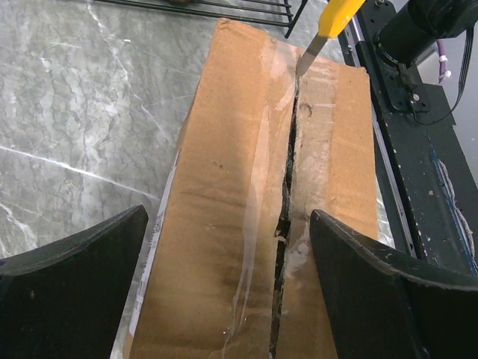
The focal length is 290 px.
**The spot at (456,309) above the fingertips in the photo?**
No

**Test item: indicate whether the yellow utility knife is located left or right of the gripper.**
Right

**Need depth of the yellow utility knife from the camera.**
About 141 mm

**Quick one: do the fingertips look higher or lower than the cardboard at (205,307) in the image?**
Higher

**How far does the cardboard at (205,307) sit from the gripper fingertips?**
About 46 mm

